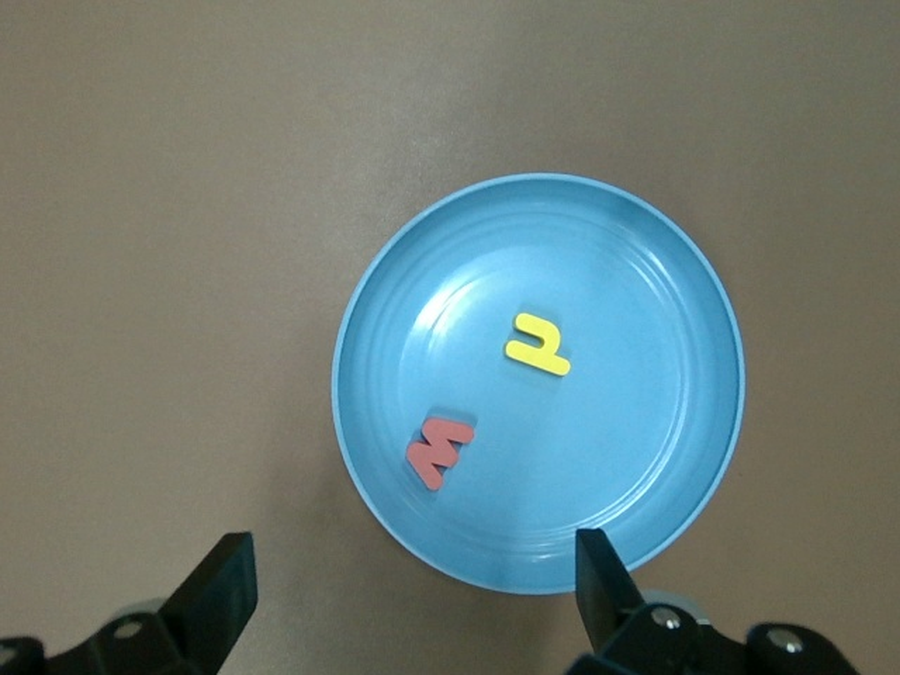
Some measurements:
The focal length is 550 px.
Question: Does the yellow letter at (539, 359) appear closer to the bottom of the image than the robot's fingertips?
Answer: no

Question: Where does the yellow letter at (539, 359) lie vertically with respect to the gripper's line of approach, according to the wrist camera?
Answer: 0.038 m up

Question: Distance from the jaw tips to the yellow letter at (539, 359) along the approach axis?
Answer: about 0.108 m

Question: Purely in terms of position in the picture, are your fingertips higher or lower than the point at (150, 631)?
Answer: higher

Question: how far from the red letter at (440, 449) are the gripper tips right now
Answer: about 0.102 m

